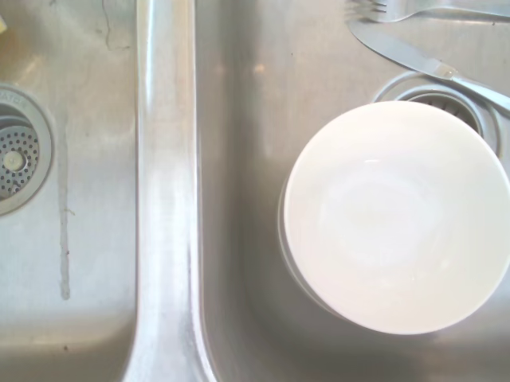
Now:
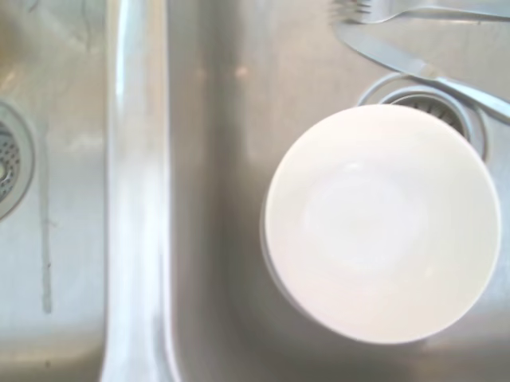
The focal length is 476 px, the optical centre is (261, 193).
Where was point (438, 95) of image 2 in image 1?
[453, 95]
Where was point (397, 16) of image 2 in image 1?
[412, 15]
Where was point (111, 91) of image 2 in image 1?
[141, 82]
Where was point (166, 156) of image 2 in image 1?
[193, 145]
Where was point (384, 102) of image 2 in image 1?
[399, 99]
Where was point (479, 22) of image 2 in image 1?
[493, 23]
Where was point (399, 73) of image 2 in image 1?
[414, 72]
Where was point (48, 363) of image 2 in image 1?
[65, 347]
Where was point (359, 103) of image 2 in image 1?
[375, 100]
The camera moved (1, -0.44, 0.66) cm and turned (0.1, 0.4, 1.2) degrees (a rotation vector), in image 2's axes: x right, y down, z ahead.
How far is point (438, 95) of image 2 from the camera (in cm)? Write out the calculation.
Same point in image 1: (453, 95)
Lens distortion: small
Without the rotation = (453, 95) rotated by (-0.1, -0.4, -1.2) degrees = (447, 92)
Parallax in x = 447 - 438 = 9 px, too small to triangulate
Depth ~ 43.5 cm
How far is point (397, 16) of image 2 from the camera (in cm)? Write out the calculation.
Same point in image 1: (412, 15)
Lens distortion: small
Without the rotation = (412, 15) rotated by (-0.1, -0.4, -1.2) degrees = (405, 13)
Parallax in x = 405 - 397 = 8 px, too small to triangulate
Depth ~ 43.8 cm
